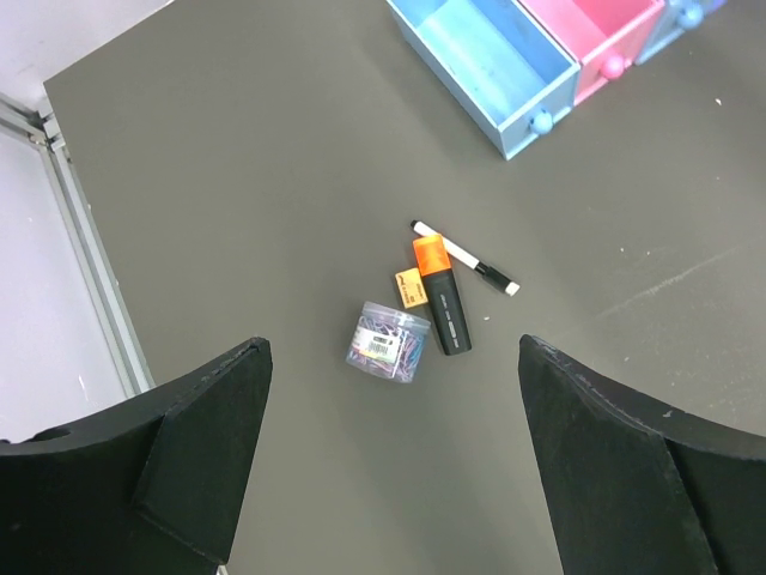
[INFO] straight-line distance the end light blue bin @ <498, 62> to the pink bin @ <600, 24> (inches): 3.7
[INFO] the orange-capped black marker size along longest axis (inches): 4.1
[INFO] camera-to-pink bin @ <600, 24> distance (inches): 16.5
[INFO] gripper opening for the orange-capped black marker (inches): 1.0
